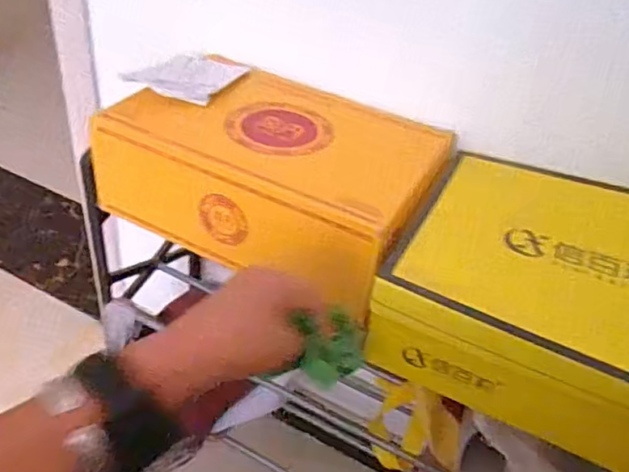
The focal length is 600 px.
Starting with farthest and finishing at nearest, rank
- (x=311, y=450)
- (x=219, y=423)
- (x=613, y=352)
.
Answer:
(x=311, y=450)
(x=219, y=423)
(x=613, y=352)

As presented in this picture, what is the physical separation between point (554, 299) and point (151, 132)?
0.39m

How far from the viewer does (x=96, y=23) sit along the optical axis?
0.81 metres

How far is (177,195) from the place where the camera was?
0.58 metres

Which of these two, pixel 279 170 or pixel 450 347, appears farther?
pixel 279 170

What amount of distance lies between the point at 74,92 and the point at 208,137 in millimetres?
373

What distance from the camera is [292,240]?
536 mm

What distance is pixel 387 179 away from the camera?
0.55m

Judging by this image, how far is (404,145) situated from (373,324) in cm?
18.9

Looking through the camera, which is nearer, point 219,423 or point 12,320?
point 219,423

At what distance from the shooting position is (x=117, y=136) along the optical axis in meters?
0.57

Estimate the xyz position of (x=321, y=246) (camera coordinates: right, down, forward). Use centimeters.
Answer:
(0.6, 0.9, 52.0)

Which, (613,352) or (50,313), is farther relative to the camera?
(50,313)

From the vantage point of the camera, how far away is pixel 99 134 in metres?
0.59

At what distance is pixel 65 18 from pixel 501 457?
75.2cm

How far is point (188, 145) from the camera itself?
57.9cm

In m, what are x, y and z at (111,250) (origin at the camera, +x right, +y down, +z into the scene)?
(-0.351, 0.024, 1.042)

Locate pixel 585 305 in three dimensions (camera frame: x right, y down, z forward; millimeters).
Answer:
(215, 55, 478)

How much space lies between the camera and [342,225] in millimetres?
513

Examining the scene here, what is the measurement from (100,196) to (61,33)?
0.32 meters

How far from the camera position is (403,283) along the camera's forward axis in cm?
49.2

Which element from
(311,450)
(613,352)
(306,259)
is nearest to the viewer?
(613,352)

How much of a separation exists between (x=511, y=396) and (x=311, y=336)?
0.572 feet
